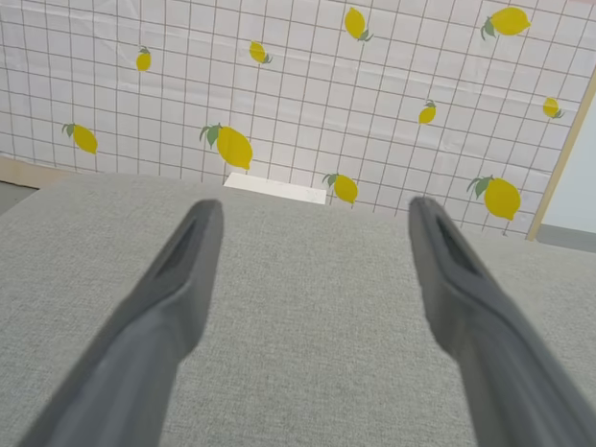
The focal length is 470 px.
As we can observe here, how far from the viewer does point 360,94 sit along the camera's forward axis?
2.980ft

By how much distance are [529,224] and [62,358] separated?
3.199ft

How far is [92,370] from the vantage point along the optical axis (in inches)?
2.65

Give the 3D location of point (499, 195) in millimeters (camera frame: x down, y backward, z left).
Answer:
(-62, -986, -426)

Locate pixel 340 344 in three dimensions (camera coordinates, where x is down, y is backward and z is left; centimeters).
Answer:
(8.0, -31.8, -2.8)

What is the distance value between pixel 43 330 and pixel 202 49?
0.722 m

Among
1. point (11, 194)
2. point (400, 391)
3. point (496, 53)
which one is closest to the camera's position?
point (400, 391)

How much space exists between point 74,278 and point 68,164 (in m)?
0.797

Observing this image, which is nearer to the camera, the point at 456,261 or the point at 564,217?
the point at 456,261

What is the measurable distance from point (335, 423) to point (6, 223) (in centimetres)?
33.1

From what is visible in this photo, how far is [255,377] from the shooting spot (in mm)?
287

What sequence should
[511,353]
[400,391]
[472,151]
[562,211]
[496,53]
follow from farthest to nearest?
[562,211] → [472,151] → [496,53] → [400,391] → [511,353]

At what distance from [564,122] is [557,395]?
989 mm

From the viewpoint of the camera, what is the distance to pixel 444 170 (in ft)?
3.186

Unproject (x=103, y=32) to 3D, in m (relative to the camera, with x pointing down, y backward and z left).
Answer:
(-0.381, -0.889, 0.387)

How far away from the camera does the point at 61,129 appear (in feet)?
3.286

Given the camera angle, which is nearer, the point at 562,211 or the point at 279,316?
the point at 279,316

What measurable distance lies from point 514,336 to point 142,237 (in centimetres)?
36.6

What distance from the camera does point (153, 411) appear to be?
0.071 metres

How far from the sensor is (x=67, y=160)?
3.395 ft

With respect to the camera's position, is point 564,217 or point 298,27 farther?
point 564,217

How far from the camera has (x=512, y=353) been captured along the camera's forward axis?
7.1 centimetres

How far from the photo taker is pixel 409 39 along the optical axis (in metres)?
0.850
